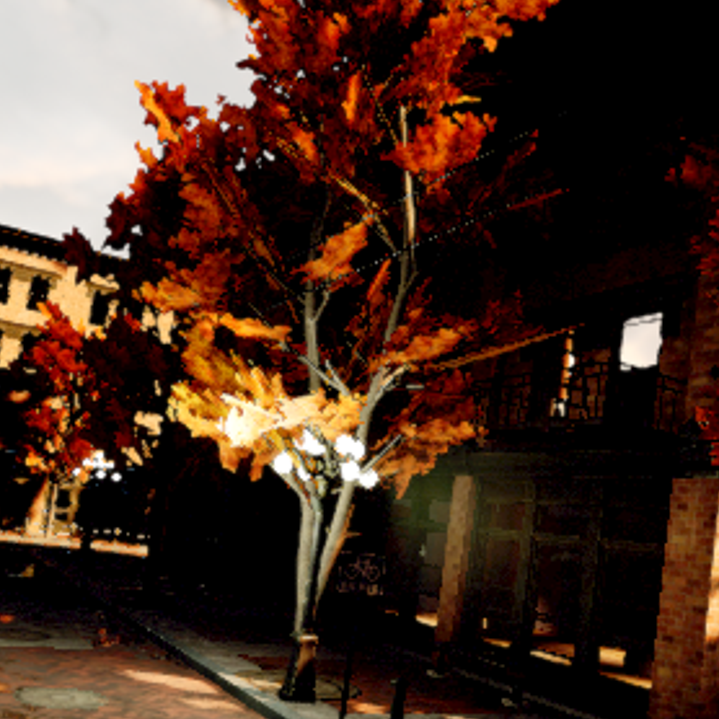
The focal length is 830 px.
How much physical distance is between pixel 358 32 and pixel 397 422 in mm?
5030

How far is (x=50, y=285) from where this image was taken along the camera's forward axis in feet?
146

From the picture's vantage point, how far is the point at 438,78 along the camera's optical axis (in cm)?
975

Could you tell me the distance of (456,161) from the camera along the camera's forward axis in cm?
1070

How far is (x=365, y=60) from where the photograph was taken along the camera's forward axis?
452 inches

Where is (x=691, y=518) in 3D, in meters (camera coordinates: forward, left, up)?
(10.36, -4.30, -2.10)

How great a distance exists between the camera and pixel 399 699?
25.2ft

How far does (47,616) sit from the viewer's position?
15425 mm

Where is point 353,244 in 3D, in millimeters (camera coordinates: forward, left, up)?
(10954, 65, 1383)

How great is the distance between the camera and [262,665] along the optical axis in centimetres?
1233

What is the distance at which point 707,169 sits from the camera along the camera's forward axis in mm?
8824

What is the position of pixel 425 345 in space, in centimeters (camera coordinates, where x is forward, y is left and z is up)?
(955, -77, 9)

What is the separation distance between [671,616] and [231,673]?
6.06 m

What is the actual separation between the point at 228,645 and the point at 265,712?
4.40m

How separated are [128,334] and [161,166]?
13.1 ft

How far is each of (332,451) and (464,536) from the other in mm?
4824

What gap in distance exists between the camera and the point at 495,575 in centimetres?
2075

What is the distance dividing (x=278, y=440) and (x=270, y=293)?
8587mm
